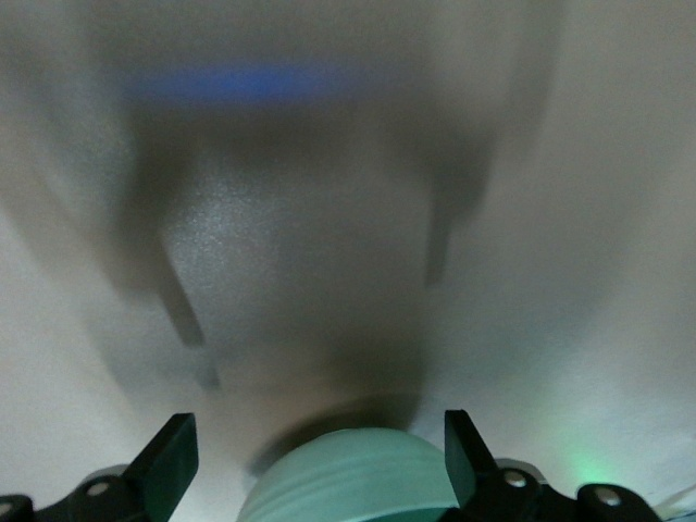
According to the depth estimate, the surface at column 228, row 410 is 19.3 centimeters from the camera.
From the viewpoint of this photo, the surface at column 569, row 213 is 16.4 centimeters away.
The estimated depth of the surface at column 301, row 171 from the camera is 12.6 centimeters.
